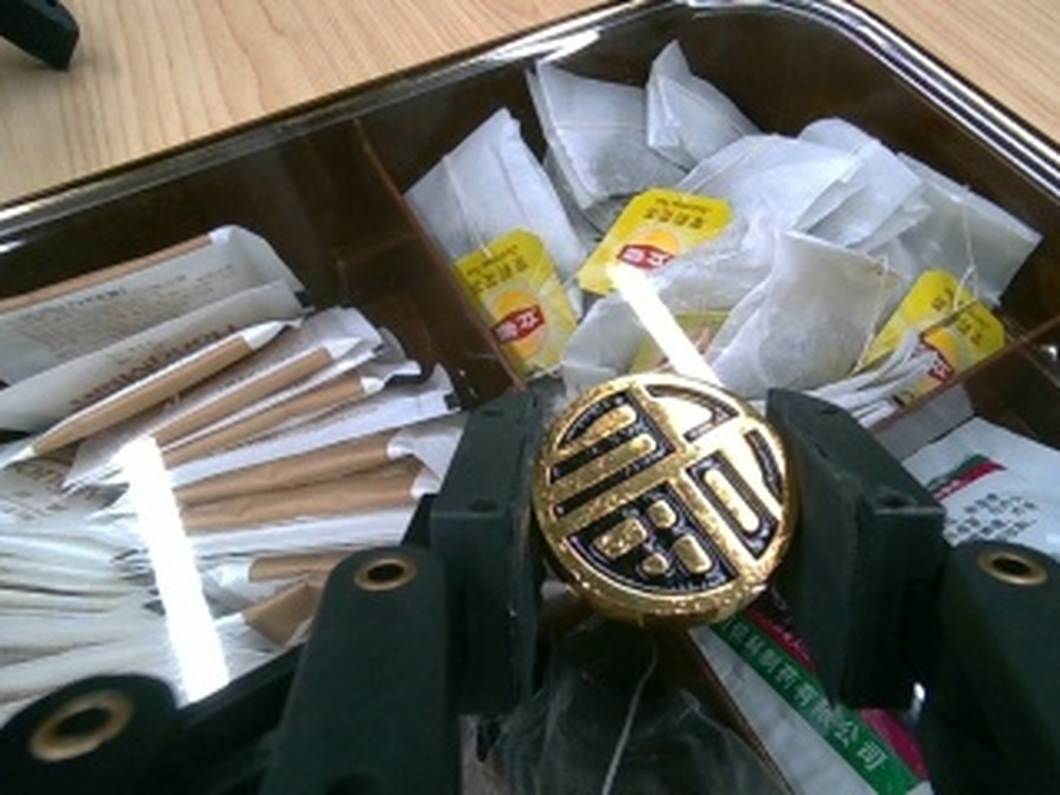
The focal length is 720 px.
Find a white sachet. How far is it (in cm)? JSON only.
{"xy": [21, 336], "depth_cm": 14.7}
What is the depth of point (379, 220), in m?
0.189
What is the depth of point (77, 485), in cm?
13.9
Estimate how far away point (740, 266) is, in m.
0.146
